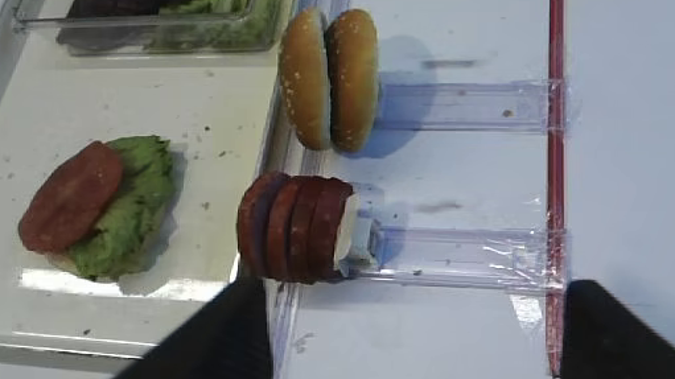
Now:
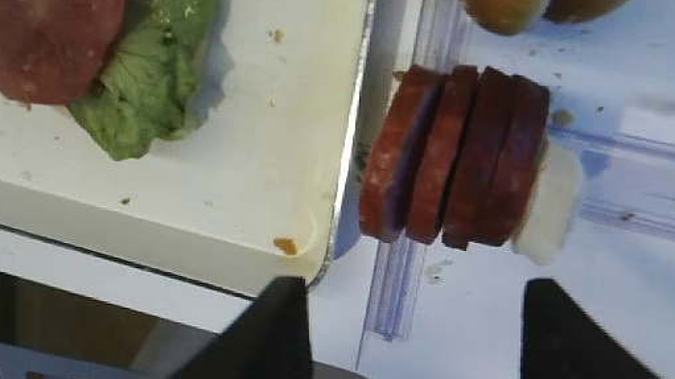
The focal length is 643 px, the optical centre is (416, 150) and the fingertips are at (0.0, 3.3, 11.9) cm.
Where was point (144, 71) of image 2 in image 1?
[122, 217]
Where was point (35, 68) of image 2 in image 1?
[54, 227]
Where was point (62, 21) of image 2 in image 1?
[79, 196]
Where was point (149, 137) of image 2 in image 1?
[117, 255]
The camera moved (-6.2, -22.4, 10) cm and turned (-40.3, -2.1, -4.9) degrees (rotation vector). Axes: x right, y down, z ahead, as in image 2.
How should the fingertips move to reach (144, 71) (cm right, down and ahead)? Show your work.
In image 1: (122, 217)
Lens distortion: small
With the camera's turn undone = (122, 217) rotated by (40.3, 2.1, 4.9) degrees = (107, -319)
Shift in y = -319 - 71 = -390 px
Pixels from centre = -319 - 150 = -469 px
Depth = (focal length × move down - pixels from centre × move ahead) / shift = (643 × (-22.4) - (-469) × 10) / (-390) = (-14403.2 - (-4690)) / (-390) = -9713.2 / (-390) = 24.9 cm
Right of the camera = (x - centre x) × depth / focal length = (144 - 416) × 24.9 / 643 = -10.5 cm
Down from the camera = (y - centre y) × depth / focal length = (71 - 150) × 24.9 / 643 = -3.1 cm
From the fingertips = (right, down, depth) - fingertips = (-10.5, -3.1, 24.9) - (0.0, 3.3, 11.9) = (-10.5, -6.4, 13.0) cm
Would the fingertips close on that exact spot? no
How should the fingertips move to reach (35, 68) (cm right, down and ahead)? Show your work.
In image 1: (54, 227)
Lens distortion: small
With the camera's turn undone = (54, 227) rotated by (40.3, 2.1, 4.9) degrees = (30, -311)
Shift in y = -311 - 68 = -379 px
Pixels from centre = -311 - 150 = -461 px
Depth = (focal length × move down - pixels from centre × move ahead) / shift = (643 × (-22.4) - (-461) × 10) / (-379) = (-14403.2 - (-4610)) / (-379) = -9793.2 / (-379) = 25.8 cm
Right of the camera ≈ -15.1 cm
Down from the camera ≈ -3.3 cm
From the fingertips = (right, down, depth) - fingertips = (-15.1, -3.3, 25.8) - (0.0, 3.3, 11.9) = (-15.1, -6.6, 13.9) cm
Would the fingertips close on that exact spot? no
